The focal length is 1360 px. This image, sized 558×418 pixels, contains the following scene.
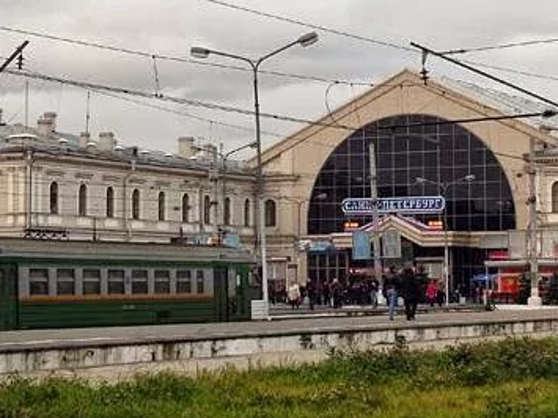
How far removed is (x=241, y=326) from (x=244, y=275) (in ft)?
26.2

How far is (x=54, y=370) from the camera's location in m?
24.2

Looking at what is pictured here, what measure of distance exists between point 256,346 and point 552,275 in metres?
47.1

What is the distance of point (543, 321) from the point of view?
41.3 metres

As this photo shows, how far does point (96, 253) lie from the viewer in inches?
1529

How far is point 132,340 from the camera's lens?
26.6 metres

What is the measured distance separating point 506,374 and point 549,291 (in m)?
53.7

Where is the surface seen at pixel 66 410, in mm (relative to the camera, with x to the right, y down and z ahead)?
(-2317, 2207, 14885)

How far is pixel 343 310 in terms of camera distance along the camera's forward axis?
66966mm

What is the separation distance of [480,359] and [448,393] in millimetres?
5612

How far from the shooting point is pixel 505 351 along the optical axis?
22.8 metres

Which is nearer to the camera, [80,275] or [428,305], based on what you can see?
[80,275]

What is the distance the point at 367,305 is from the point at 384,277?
2.12 m

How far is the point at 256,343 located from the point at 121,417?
16.0 meters

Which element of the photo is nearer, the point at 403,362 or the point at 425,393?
the point at 425,393

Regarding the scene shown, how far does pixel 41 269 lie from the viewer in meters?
36.6

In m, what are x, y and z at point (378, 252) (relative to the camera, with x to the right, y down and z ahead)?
(4.55, 1.99, 62.25)

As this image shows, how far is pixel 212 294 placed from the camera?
4423 centimetres

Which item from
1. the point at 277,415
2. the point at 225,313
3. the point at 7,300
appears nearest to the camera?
the point at 277,415

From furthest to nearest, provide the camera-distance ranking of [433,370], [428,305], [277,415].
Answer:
[428,305] → [433,370] → [277,415]

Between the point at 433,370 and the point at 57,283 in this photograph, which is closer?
the point at 433,370

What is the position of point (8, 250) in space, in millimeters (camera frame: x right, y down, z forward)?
(-7057, 1089, 35665)

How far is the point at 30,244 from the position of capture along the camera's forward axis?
3647 centimetres
